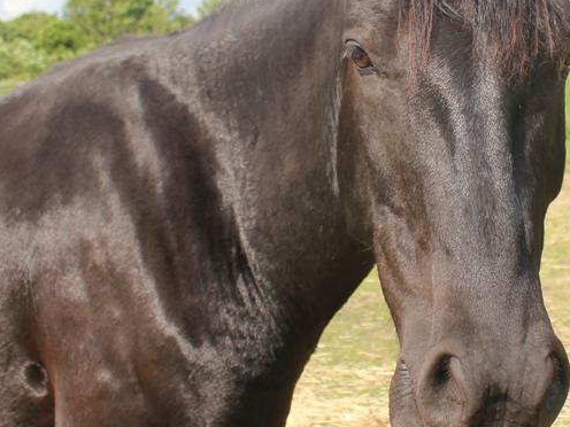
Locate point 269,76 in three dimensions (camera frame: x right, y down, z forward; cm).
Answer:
(-4, -37, 243)

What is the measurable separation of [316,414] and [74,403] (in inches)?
136

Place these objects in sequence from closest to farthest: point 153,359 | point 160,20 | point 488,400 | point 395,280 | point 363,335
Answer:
1. point 488,400
2. point 395,280
3. point 153,359
4. point 363,335
5. point 160,20

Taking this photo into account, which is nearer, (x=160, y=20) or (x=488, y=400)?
(x=488, y=400)

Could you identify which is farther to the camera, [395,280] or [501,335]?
[395,280]

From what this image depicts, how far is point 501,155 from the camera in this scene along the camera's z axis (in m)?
1.77

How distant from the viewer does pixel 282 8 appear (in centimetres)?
249

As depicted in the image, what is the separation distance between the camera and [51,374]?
8.22 ft

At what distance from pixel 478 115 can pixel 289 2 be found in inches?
34.6

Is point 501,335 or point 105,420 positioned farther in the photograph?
point 105,420

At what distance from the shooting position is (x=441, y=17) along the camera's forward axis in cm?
184

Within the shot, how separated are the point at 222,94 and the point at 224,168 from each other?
0.69ft

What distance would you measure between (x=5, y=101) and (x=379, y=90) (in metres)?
1.41

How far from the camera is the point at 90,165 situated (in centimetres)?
251

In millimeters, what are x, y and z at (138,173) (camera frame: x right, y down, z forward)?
(-383, -109, 2459)

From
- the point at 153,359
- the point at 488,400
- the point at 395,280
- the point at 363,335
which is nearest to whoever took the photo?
the point at 488,400

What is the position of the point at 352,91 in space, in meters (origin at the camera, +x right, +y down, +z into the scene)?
(0.16, -0.28, 2.05)

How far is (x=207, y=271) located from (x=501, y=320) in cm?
97

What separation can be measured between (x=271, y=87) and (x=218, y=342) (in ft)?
2.25

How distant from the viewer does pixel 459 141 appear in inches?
70.4

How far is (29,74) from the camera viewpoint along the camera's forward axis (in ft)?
123

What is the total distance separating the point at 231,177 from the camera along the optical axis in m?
2.46

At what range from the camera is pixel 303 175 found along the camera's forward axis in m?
2.32
